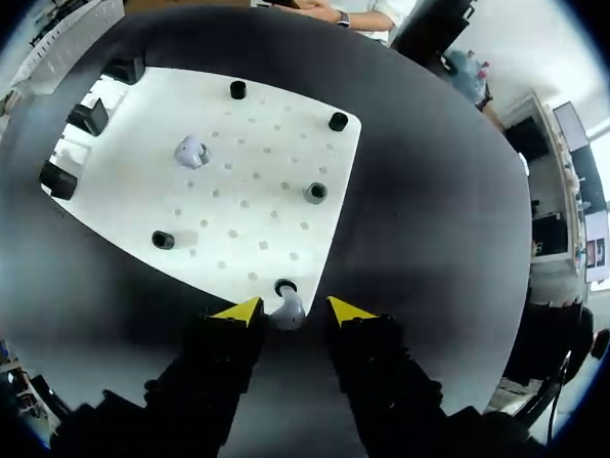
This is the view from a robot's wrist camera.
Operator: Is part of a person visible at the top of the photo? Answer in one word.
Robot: Yes
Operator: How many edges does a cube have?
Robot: A cube has 12 edges.
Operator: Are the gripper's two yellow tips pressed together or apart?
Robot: Apart
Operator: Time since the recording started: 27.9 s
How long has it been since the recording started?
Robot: 27.9 seconds
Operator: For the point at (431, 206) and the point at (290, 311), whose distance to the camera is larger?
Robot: point at (431, 206)
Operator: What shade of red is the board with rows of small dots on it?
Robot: It's white, not red
